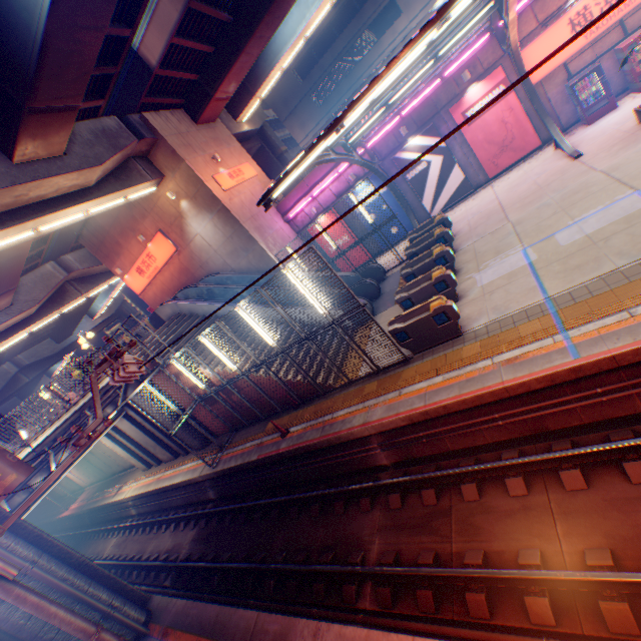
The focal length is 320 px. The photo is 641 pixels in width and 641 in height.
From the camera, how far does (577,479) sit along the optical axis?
19.7 ft

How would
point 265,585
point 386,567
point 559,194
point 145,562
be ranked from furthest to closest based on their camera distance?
1. point 145,562
2. point 559,194
3. point 265,585
4. point 386,567

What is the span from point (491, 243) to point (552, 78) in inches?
374

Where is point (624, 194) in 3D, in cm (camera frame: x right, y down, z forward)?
(887, -367, 935)

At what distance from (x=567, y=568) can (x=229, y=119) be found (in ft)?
95.3

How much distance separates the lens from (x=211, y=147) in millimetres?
20359

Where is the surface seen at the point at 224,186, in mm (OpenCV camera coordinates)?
(-5806, -8116, 19453)

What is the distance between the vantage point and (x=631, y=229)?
8133 millimetres

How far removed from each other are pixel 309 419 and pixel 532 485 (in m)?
7.27

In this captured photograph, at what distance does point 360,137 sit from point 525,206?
310 inches

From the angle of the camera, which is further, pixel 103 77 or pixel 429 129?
pixel 429 129

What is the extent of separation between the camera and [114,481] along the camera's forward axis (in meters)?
26.2

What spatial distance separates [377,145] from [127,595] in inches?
891

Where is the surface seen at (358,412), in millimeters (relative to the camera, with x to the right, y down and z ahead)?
(1214, 2962, 10359)

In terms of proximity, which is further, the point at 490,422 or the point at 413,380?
the point at 413,380

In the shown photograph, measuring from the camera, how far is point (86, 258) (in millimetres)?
26141

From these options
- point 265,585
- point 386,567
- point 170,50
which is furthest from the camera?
point 170,50

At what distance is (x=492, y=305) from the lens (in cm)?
967

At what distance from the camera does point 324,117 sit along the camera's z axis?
121 feet

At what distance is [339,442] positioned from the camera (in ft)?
34.1

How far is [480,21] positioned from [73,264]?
29.4 metres

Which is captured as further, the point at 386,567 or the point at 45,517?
the point at 45,517

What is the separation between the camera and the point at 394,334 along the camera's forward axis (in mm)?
10328
